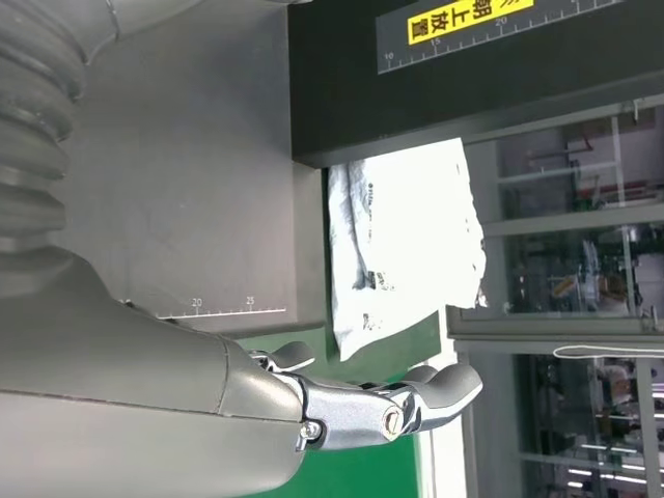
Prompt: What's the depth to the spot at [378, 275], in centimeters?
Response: 44.9 cm, roughly.

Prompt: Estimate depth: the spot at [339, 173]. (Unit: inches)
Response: About 17.9 in from the camera.

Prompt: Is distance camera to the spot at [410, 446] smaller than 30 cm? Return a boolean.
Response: false

